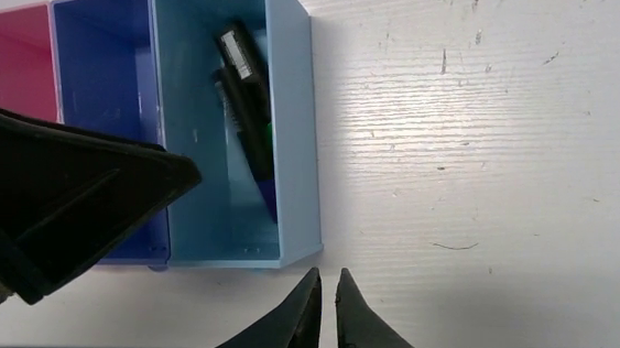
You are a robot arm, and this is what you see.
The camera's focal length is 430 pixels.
Q1. Quick one: depth of the dark blue bin at x=102, y=30?
[A] 30.0 cm
[B] 19.0 cm
A1. A

Q2. Does the pink bin at x=24, y=77 appear on the left or right relative to the tool tip?
[A] right
[B] left
A2. B

Q3. Is it a move to the right to line the TCP up with the dark blue bin at x=102, y=30?
[A] No
[B] Yes
A3. A

Q4. What is the lateral distance, with direction, from the gripper tips to the light blue bin at x=220, y=224?
[A] left by 8.4 cm
[B] right by 8.4 cm
A4. A

Q5. How far does the hand need to go straight ahead to be even with the light blue bin at x=220, y=224?
[A] 11.5 cm
[B] 24.1 cm
A5. A

